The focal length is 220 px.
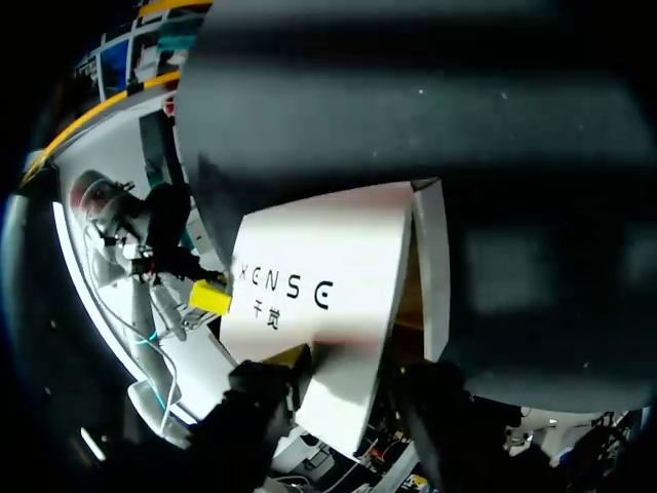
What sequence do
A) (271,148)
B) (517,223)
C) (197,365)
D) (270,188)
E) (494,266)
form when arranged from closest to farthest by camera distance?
1. (517,223)
2. (494,266)
3. (271,148)
4. (270,188)
5. (197,365)

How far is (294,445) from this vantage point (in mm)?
3014

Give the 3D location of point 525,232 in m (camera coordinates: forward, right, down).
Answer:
(0.092, 0.106, -0.018)

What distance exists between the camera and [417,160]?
4.67 inches

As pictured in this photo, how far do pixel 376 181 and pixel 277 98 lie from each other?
0.441 feet

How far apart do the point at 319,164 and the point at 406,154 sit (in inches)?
3.17

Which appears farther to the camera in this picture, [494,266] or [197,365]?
[197,365]

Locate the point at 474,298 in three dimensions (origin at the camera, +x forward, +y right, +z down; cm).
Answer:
(13.7, 9.7, 2.6)

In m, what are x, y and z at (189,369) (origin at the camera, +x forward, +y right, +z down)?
(2.347, -2.332, 1.601)

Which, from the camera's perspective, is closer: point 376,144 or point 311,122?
point 376,144

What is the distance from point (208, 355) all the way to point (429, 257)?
3.575 meters

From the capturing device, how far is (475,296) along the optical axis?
13.6cm

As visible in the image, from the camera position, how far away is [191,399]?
2250 mm

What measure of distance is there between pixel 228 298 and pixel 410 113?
216 millimetres

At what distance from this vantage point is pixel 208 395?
8.115 ft

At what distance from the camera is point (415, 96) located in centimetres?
9.4

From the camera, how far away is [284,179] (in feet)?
0.698

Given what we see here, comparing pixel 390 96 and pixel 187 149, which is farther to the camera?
pixel 187 149

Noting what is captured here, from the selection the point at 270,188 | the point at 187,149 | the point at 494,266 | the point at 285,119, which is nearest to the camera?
the point at 494,266

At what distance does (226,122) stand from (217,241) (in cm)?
41.4

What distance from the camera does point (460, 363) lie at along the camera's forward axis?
17.6 centimetres

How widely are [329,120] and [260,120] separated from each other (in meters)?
0.106

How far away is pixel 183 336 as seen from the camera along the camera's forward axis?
123.0 centimetres
